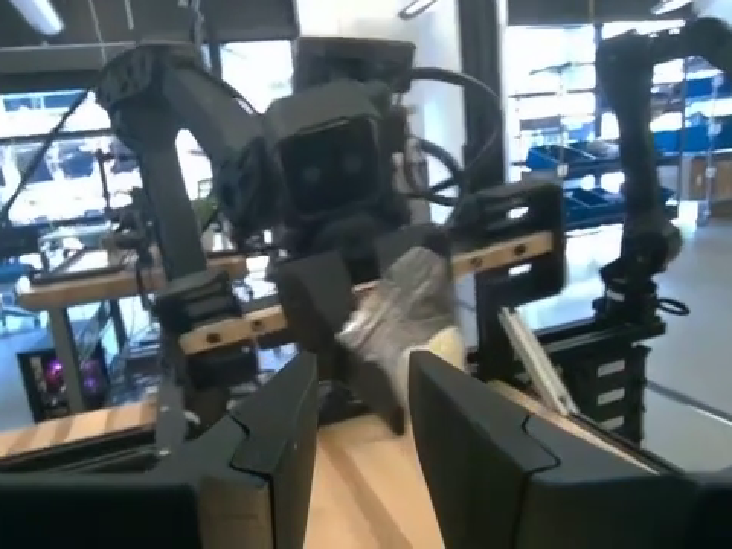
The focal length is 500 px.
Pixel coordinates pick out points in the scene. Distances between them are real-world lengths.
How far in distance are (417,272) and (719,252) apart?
5097mm

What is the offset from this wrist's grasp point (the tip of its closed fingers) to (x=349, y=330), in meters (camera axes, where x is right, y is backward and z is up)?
(-0.006, -0.067, 0.000)

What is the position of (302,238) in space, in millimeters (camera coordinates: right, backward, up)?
(-29, -222, 16)

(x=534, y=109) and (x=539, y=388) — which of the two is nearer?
(x=539, y=388)

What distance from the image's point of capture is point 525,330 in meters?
0.608

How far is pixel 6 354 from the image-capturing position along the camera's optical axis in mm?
3450

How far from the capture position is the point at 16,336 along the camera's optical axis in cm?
376.7

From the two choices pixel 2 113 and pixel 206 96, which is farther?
pixel 2 113

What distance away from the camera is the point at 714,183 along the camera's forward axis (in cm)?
491.3

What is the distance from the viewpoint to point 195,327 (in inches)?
8.61

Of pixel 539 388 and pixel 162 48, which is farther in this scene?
pixel 539 388

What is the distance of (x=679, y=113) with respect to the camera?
15.505 feet

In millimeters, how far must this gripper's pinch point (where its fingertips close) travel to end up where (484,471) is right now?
43

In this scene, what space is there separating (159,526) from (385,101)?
0.214 m

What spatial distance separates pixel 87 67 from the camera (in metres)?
3.621

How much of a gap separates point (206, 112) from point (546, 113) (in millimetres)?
4729

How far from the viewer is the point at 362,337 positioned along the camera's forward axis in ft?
0.558

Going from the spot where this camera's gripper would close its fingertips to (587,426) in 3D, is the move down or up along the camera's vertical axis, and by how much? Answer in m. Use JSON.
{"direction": "down", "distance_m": 0.136}

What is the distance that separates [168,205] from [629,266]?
0.598 meters

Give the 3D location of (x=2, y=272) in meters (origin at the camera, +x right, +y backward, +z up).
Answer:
(-2.891, -3.654, 0.019)

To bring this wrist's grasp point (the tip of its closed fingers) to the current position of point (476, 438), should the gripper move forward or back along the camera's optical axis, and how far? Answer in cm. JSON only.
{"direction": "back", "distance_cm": 3.7}

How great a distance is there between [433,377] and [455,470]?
0.017 m

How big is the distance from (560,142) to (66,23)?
4.206m

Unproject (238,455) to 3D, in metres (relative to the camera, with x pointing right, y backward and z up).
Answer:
(-0.016, -0.061, -0.023)

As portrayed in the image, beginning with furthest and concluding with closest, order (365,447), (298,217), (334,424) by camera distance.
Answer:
(334,424), (365,447), (298,217)

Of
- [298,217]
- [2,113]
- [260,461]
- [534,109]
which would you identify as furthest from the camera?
[534,109]

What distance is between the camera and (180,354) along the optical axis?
0.723ft
